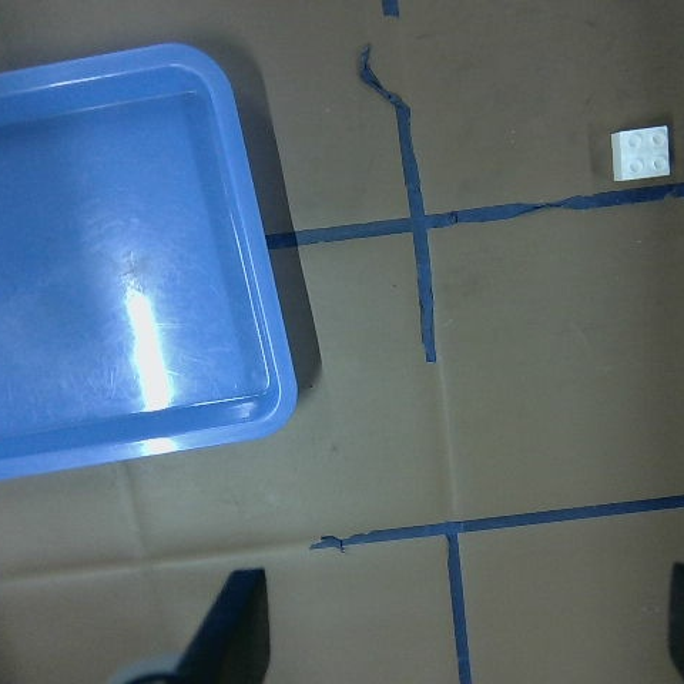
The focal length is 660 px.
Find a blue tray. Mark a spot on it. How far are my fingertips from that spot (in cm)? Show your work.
Where the fingertips would meet: at (466, 585), depth ≈ 16.0 cm
Blue tray: at (120, 324), depth ≈ 47.6 cm
Ahead = object depth − fingertip depth = 47.6 − 16.0 = 31.6 cm
Right of the fingertips ≈ -22.9 cm
Down from the fingertips ≈ -7.0 cm
Distance = √(ahead² + right² + down²) = √(31.6² + (-22.9)² + (-7.0)²) = 39.6 cm
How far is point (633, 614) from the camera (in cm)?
54.5
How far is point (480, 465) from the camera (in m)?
0.509
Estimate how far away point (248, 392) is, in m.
0.491
